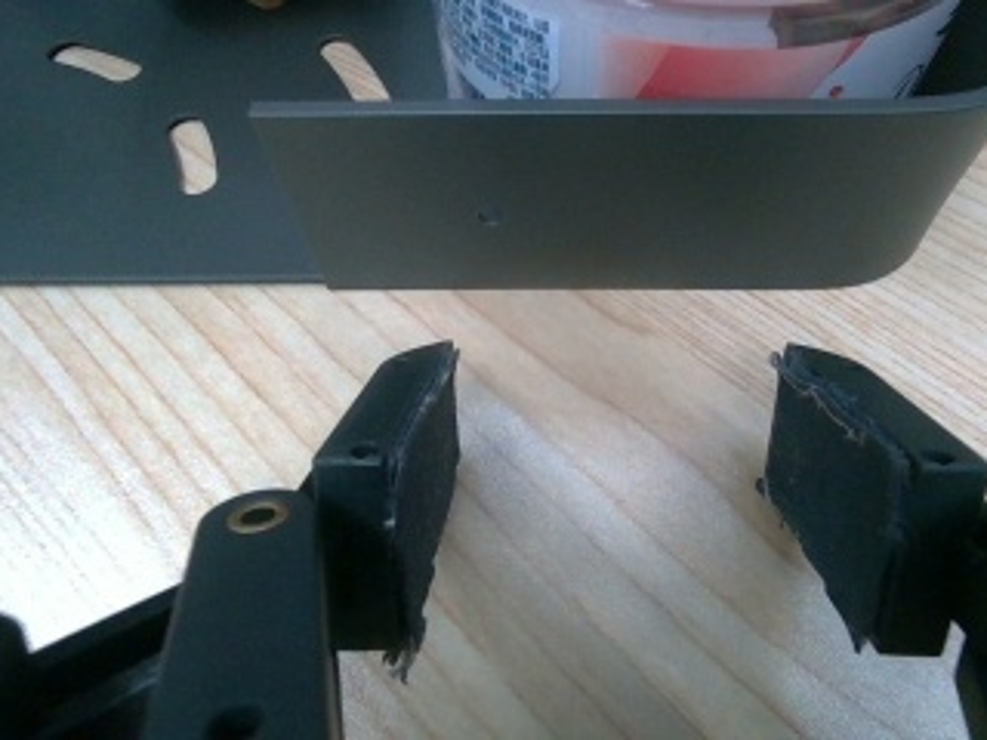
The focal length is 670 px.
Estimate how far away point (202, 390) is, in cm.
11.7
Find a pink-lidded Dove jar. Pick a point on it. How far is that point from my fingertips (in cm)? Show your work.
Where the fingertips would meet: pixel (601, 408), depth ≈ 11.2 cm
Pink-lidded Dove jar: pixel (729, 50), depth ≈ 8.8 cm
Forward = object depth - fingertip depth = 8.8 - 11.2 = -2.4 cm
Right of the fingertips ≈ 1.5 cm
Down from the fingertips ≈ -4.9 cm
Distance = sqrt(forward^2 + right^2 + down^2) = sqrt((-2.4)^2 + 1.5^2 + (-4.9)^2) = 5.7 cm
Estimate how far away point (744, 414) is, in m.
0.114
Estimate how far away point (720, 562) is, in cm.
10.2
